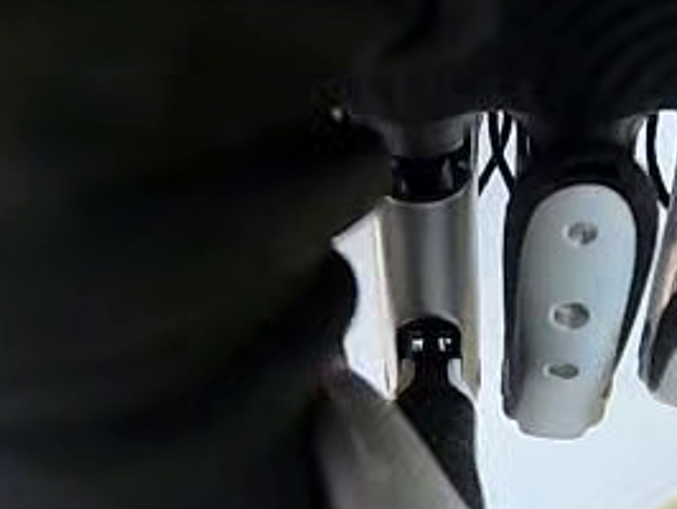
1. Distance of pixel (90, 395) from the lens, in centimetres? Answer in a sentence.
The distance between the lens and pixel (90, 395) is 5.8 centimetres.
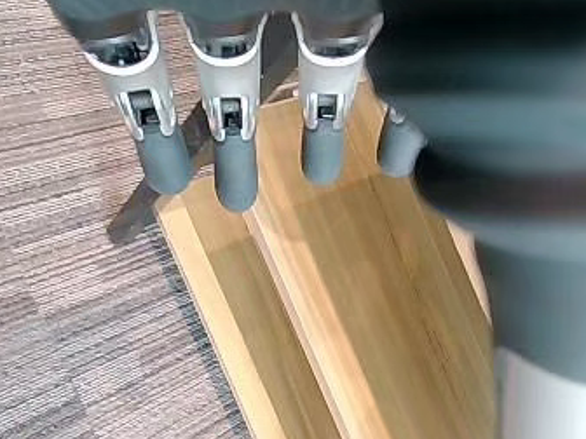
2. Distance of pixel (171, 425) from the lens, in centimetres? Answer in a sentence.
The distance between the lens and pixel (171, 425) is 55.5 centimetres.
